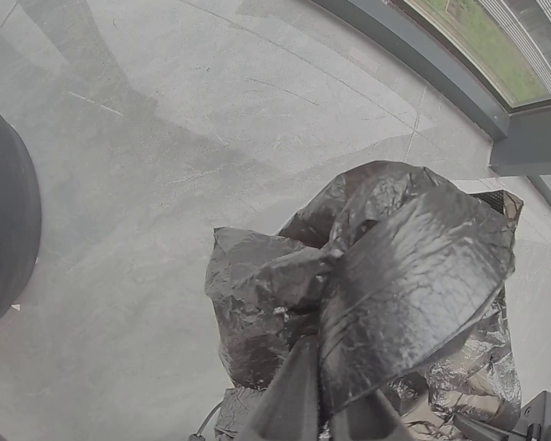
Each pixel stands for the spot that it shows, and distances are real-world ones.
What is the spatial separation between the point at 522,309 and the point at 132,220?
1.10 metres

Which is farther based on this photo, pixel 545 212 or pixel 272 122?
pixel 545 212

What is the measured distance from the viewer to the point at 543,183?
524mm

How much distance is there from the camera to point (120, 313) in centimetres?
35.5

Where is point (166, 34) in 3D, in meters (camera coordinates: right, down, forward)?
(-0.177, -0.277, 0.330)

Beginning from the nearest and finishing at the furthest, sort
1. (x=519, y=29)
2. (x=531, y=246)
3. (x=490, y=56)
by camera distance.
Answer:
1. (x=519, y=29)
2. (x=490, y=56)
3. (x=531, y=246)

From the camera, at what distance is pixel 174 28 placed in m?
0.33

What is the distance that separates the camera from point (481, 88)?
1.388ft

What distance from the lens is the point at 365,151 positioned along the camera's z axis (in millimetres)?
420

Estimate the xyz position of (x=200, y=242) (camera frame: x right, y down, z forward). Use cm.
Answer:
(-11.0, 3.2, 37.4)

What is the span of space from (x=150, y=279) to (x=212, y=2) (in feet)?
1.45

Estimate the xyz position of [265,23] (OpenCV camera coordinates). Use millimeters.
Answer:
(-27, -322, 360)

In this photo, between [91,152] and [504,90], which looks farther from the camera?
[504,90]

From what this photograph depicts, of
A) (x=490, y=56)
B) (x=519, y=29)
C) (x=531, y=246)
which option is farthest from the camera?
(x=531, y=246)

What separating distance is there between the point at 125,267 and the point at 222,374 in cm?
22.8

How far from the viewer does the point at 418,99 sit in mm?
437

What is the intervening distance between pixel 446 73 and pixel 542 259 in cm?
79.3

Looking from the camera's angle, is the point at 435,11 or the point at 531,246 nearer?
the point at 435,11

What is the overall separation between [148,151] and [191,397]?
0.40 meters

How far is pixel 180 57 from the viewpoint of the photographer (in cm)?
34.0

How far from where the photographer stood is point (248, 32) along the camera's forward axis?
0.36 m

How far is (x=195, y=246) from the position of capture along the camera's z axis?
0.37 metres

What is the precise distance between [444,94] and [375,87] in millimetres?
189
